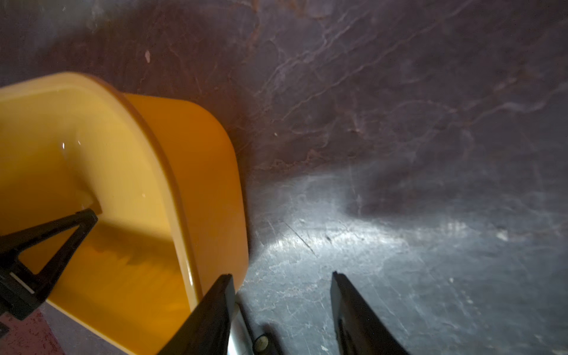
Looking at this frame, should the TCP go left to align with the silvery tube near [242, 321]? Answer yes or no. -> yes
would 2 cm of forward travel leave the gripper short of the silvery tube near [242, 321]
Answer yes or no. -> yes
